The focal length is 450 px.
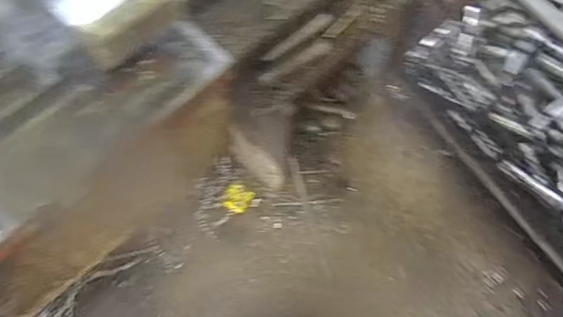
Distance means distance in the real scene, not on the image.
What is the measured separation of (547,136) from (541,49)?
0.819 feet

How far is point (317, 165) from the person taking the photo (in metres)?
1.50

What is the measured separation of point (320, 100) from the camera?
140.8 centimetres

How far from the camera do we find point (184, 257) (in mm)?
1402

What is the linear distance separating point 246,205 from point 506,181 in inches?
31.06

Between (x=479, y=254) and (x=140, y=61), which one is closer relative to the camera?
(x=140, y=61)

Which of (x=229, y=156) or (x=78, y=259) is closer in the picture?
(x=78, y=259)

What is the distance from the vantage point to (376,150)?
1599 mm

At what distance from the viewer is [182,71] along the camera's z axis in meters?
0.64

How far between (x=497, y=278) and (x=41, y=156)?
1.30 meters

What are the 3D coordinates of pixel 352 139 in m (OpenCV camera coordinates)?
(0.258, -0.067, 1.637)

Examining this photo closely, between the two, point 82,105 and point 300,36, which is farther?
point 300,36

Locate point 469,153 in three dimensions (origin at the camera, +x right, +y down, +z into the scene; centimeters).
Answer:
(57.7, -1.6, 139.1)

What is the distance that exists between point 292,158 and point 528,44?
0.75 m

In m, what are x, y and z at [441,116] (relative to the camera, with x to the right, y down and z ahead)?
(0.500, -0.132, 1.410)

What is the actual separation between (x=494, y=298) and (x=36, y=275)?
4.102ft

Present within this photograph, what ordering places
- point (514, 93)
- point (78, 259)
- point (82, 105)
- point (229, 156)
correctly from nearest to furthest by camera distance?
point (82, 105) < point (78, 259) < point (514, 93) < point (229, 156)

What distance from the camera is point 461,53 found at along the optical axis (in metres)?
1.34

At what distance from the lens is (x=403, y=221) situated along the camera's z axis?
141.0 cm

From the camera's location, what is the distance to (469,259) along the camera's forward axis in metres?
1.41

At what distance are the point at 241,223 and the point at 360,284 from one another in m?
0.41

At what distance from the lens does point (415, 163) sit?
4.918 ft

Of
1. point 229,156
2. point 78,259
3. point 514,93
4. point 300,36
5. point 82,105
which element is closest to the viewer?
point 82,105
